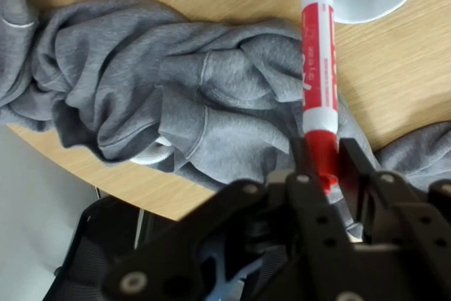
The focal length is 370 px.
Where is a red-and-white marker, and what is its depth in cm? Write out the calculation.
Position in the image: (319, 60)
Edge pixels: (303, 86), (336, 86)
Span in the image = 336 - 303 = 33 px
Actual span ≈ 1.6 cm
Distance = focal length × actual span / span in the image = 370 × 1.6 / 33 = 17.9 cm
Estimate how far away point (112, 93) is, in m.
0.381
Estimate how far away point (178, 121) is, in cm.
35.7
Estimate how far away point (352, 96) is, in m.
0.460
